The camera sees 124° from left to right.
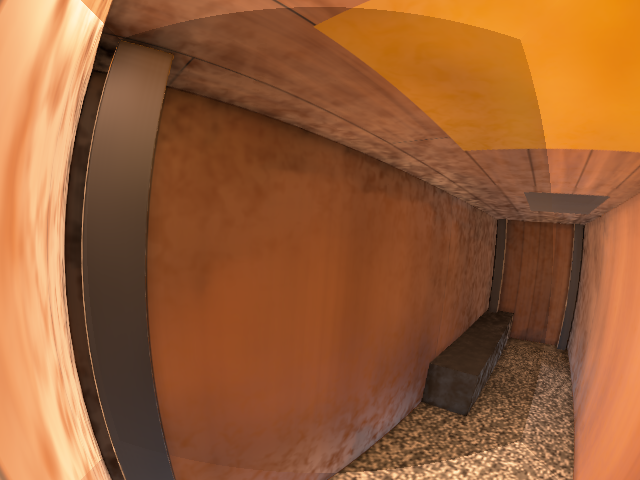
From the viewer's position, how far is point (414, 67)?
245 mm

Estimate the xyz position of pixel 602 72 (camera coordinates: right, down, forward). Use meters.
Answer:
(0.258, -0.153, 0.150)

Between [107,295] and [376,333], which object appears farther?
[376,333]

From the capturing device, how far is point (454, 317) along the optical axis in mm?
1187

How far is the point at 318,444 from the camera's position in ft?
1.853

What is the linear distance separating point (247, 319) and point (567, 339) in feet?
6.634

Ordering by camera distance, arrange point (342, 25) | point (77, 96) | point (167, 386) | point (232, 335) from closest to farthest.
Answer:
point (77, 96), point (342, 25), point (167, 386), point (232, 335)

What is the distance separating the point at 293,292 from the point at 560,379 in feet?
4.934

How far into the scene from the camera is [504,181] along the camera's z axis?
675 mm

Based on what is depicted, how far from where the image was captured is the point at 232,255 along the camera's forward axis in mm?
393

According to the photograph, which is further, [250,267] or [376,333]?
[376,333]

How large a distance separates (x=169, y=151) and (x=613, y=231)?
1315 mm

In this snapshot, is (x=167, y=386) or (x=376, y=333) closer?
(x=167, y=386)

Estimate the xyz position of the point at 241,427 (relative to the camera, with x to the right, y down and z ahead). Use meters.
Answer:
(-0.130, 0.311, 0.413)

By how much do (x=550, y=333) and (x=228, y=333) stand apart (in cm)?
208.9

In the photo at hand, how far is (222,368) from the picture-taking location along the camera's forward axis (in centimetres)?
38.8

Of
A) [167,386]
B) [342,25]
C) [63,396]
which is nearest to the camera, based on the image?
[63,396]

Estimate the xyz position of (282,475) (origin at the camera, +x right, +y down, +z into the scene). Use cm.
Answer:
(-8.0, 50.0, 48.8)

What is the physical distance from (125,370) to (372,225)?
0.535 metres

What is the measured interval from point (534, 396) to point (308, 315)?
3.908ft

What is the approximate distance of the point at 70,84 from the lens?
0.287ft

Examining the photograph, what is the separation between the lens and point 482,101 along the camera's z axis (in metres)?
0.286

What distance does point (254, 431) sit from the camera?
0.433 metres
